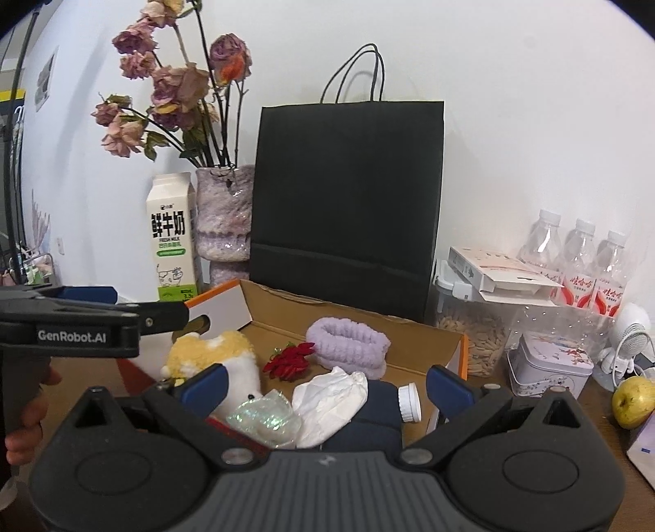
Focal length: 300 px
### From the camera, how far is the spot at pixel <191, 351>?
30.1 cm or so.

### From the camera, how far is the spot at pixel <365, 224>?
35.1 cm or so.

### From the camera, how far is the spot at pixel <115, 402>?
6.7 cm or so.

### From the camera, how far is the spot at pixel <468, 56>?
30.6 cm or so.

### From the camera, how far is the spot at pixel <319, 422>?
22.8 cm or so.

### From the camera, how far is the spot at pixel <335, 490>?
4.6 cm or so.

